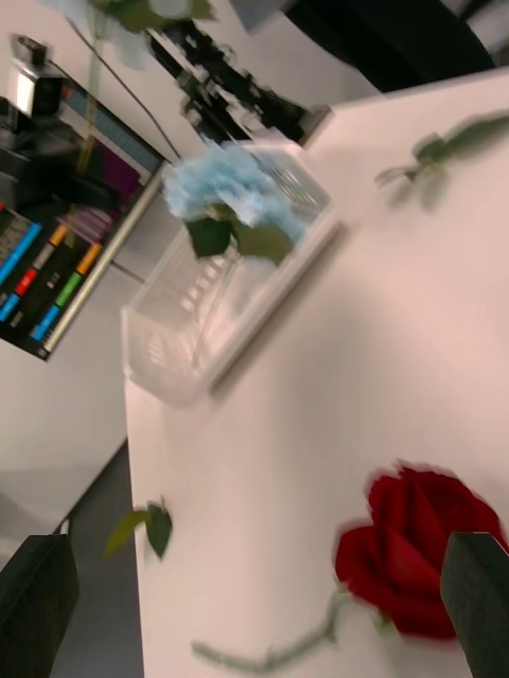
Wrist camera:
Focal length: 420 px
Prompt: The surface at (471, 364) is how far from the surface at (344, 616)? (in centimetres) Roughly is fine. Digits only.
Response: 20

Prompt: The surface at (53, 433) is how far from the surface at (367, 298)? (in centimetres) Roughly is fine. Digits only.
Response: 264

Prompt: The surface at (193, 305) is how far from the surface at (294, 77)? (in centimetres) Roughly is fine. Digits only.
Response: 193

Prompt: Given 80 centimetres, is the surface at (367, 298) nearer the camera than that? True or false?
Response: True

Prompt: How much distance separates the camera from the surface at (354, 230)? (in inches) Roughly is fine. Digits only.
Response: 20

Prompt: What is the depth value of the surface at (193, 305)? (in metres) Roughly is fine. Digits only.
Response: 0.78

